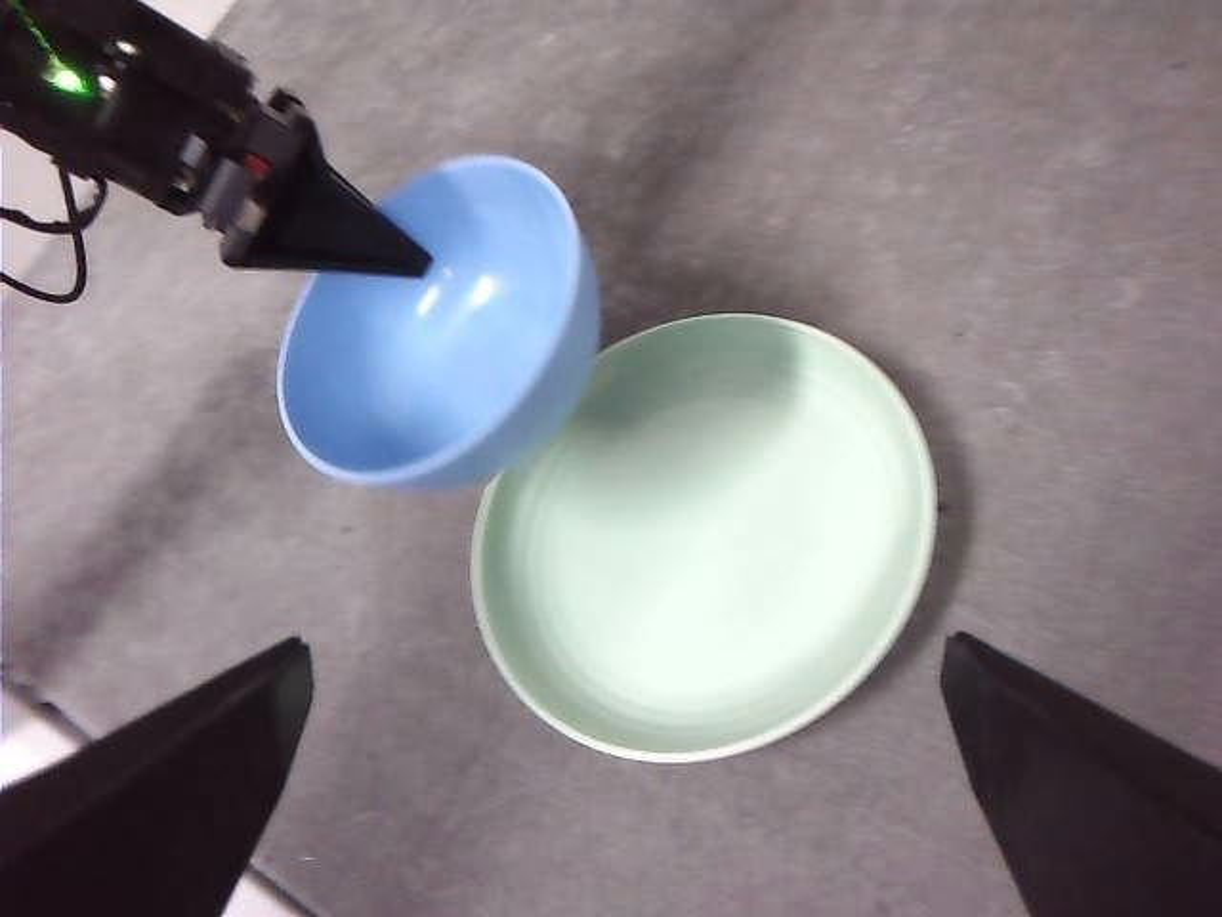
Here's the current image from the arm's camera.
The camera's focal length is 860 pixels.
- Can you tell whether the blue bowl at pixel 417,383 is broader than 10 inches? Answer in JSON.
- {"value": false}
